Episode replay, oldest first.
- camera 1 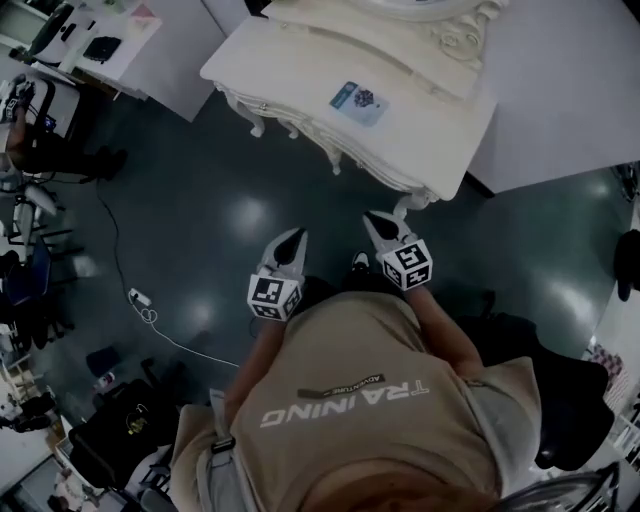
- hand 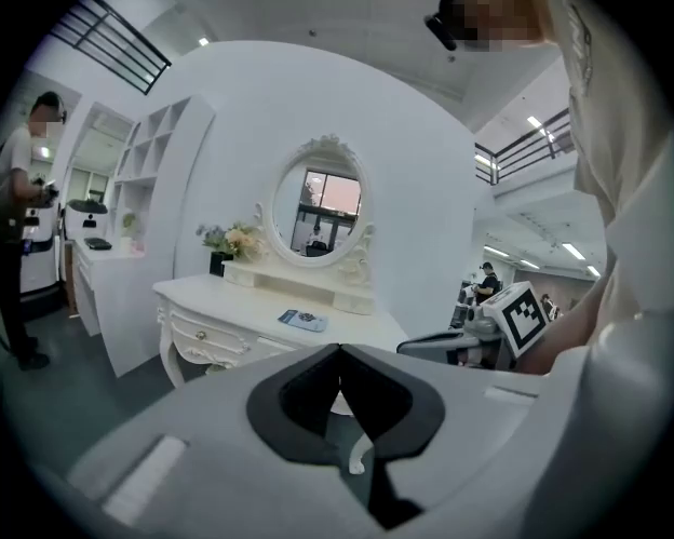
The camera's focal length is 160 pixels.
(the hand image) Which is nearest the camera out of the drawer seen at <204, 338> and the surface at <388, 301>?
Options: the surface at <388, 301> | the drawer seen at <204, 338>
the drawer seen at <204, 338>
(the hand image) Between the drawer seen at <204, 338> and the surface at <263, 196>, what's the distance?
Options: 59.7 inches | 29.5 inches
29.5 inches
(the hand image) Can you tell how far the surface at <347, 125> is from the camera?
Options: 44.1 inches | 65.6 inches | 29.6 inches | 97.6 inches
29.6 inches
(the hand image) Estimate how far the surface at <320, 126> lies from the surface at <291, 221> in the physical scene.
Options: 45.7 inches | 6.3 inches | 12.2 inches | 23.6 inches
23.6 inches
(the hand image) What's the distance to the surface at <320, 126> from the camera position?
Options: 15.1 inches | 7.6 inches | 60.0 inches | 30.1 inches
30.1 inches
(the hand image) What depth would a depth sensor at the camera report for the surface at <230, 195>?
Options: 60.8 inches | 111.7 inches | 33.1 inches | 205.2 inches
33.1 inches
